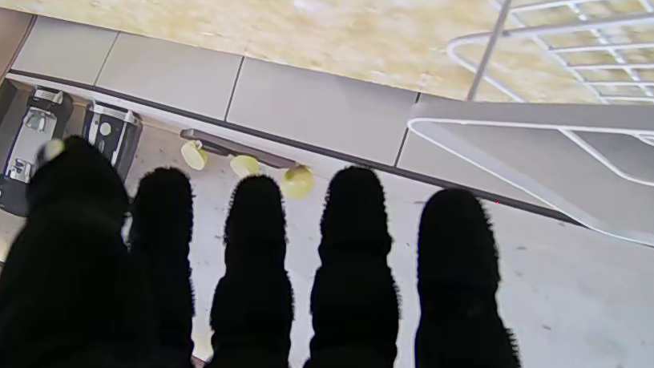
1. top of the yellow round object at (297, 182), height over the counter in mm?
approx. 152 mm
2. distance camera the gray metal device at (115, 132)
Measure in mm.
approx. 658 mm
